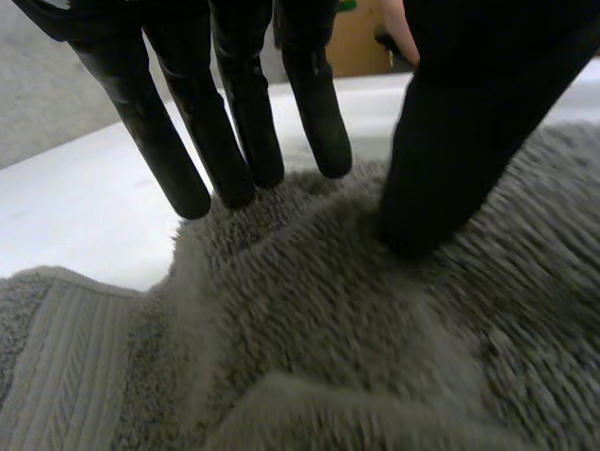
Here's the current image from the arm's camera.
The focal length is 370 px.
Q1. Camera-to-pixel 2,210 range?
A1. 39.2 cm.

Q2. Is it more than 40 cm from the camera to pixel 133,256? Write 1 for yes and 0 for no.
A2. 0

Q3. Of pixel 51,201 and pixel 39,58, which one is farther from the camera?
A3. Pixel 39,58.

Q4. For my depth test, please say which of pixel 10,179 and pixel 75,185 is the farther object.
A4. Pixel 10,179.

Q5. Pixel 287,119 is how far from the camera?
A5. 49.1 cm.

